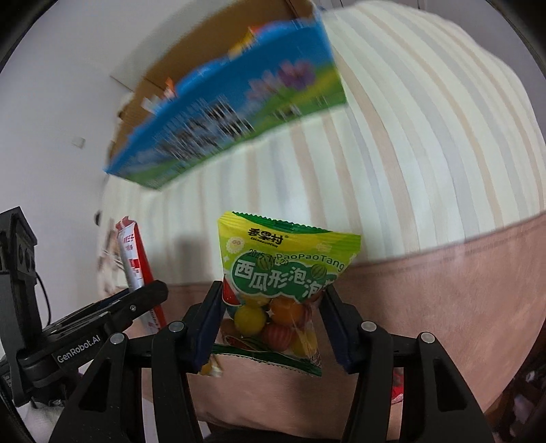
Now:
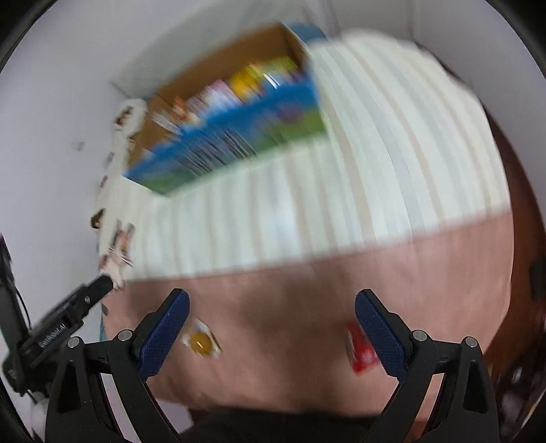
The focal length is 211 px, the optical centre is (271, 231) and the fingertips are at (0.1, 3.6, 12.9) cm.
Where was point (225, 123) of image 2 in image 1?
[212, 93]
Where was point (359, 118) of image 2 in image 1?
[389, 85]
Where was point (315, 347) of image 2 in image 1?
[329, 373]
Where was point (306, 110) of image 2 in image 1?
[317, 71]
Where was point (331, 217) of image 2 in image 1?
[359, 210]
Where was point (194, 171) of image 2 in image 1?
[184, 160]
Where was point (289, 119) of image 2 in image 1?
[297, 84]
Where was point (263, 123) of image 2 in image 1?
[264, 93]
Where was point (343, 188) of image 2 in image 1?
[373, 170]
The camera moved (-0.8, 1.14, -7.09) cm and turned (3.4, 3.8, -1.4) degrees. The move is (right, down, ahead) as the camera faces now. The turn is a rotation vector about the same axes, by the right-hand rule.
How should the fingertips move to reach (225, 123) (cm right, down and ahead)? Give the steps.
In image 1: (212, 93)
Lens distortion: too large to triangulate
Depth by eye ≈ 23.3 cm
Right of the camera ≈ -5.7 cm
Down from the camera ≈ -13.4 cm
Offset = (right, down, depth) - fingertips = (-5.7, -13.4, 23.3) - (0.1, 3.6, 12.9) = (-5.8, -17.0, 10.4) cm
Is that point where the fingertips would close? no
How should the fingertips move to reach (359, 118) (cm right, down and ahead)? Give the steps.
In image 1: (389, 85)
Lens distortion: too large to triangulate
Depth by eye ≈ 25.3 cm
Right of the camera ≈ 12.7 cm
Down from the camera ≈ -16.2 cm
Offset = (right, down, depth) - fingertips = (12.7, -16.2, 25.3) - (0.1, 3.6, 12.9) = (12.6, -19.8, 12.4) cm
Is that point where the fingertips would close? no
